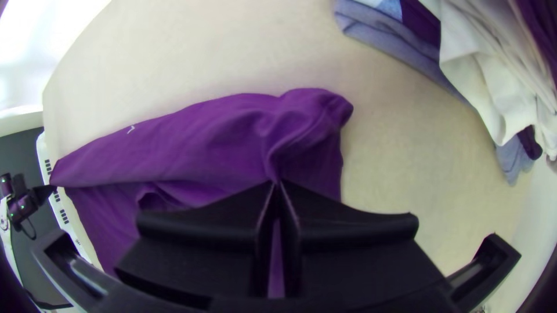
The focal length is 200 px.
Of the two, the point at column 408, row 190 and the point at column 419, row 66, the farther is the point at column 408, row 190.
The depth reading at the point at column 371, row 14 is 4.4 inches.
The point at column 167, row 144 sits 5.9 inches from the camera.
